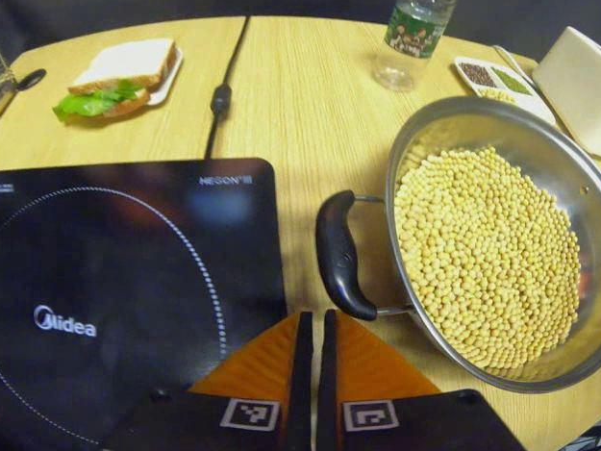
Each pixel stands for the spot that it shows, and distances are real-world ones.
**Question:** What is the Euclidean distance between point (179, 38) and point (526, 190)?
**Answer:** approximately 0.494 meters

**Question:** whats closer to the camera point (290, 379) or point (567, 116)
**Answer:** point (290, 379)

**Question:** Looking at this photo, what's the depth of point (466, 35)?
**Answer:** approximately 0.429 meters

